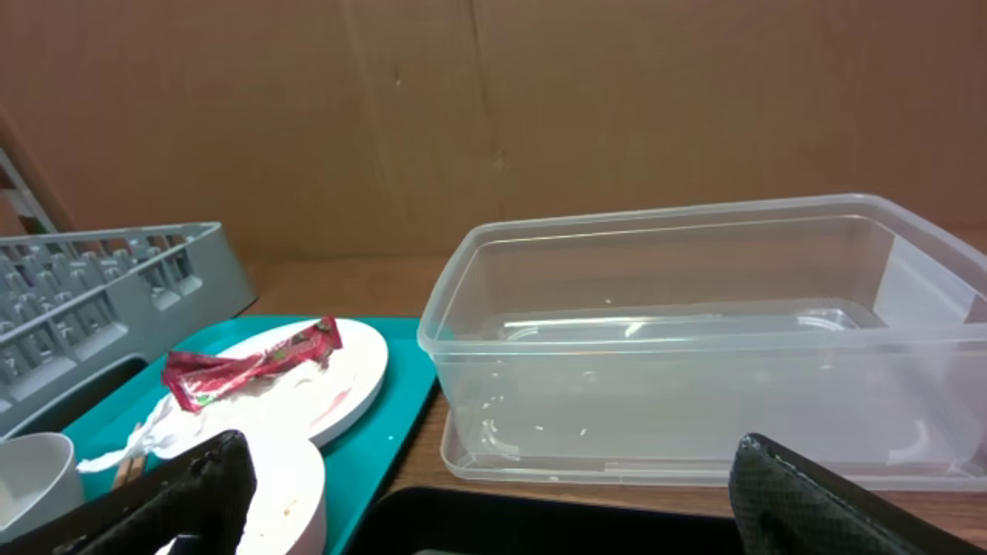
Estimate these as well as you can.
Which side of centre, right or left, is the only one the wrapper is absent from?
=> right
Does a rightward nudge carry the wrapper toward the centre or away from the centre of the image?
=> toward the centre
